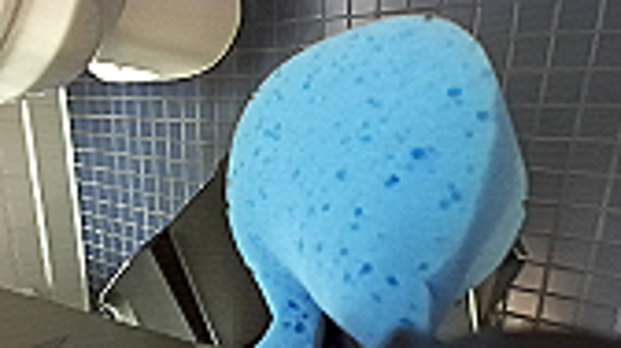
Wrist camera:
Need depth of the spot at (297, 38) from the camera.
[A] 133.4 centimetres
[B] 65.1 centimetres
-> [B] 65.1 centimetres
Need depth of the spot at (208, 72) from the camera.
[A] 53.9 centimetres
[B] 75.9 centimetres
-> [B] 75.9 centimetres
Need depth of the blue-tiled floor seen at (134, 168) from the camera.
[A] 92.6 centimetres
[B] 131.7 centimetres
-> [A] 92.6 centimetres
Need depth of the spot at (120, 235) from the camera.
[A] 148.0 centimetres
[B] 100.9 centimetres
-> [B] 100.9 centimetres
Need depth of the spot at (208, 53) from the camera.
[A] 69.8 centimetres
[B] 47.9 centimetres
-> [A] 69.8 centimetres
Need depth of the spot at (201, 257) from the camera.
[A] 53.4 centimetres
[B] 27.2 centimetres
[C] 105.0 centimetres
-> [A] 53.4 centimetres
